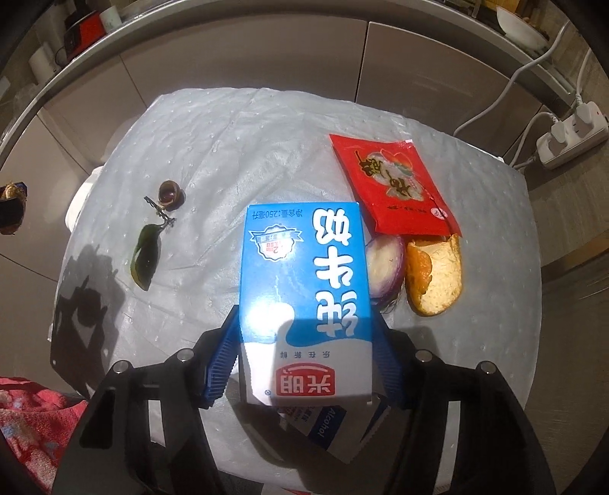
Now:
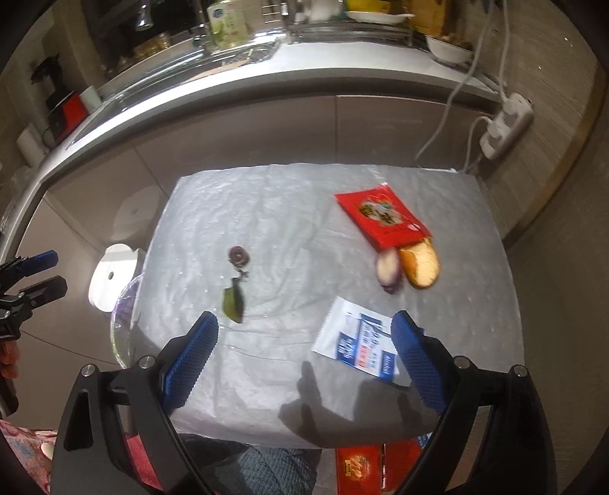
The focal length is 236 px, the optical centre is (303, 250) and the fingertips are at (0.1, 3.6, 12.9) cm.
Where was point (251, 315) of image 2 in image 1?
[159, 283]
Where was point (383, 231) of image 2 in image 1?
[388, 204]
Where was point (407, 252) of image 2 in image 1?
[419, 250]
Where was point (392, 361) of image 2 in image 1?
[337, 418]
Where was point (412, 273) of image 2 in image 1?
[416, 289]
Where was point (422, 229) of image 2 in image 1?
[450, 219]
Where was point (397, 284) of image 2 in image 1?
[388, 299]
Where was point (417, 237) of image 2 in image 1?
[439, 229]
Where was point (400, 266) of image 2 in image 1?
[401, 271]
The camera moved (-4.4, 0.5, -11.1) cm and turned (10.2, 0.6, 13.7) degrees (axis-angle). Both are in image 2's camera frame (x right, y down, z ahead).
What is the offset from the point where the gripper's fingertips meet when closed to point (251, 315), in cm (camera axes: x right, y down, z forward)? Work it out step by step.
In image 1: (159, 283)
Lens distortion: too large to triangulate
Depth ~ 26.3 cm
Right of the camera ~ -6.1 cm
Down from the camera ~ 7.5 cm
From the fingertips = (right, down, depth) - fingertips = (-6.1, 7.5, 26.3) - (0.1, 3.6, 12.9) = (-6.2, 3.9, 13.4) cm
If I closed now, would that point be between the fingertips? no
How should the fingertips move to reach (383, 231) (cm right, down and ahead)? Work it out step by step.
In image 1: (388, 204)
Lens distortion: small
Corrected for the turn = (388, 204) rotated by (-10.2, -0.6, -13.7) degrees = (375, 228)
Shift in x = 375 - 383 = -8 px, too small to triangulate
Depth ~ 27.0 cm
Right of the camera ~ 9.5 cm
Down from the camera ~ -2.3 cm
From the fingertips = (right, down, depth) - fingertips = (9.5, -2.3, 27.0) - (0.1, 3.6, 12.9) = (9.4, -5.9, 14.1) cm
If I closed now, would that point be between the fingertips? no
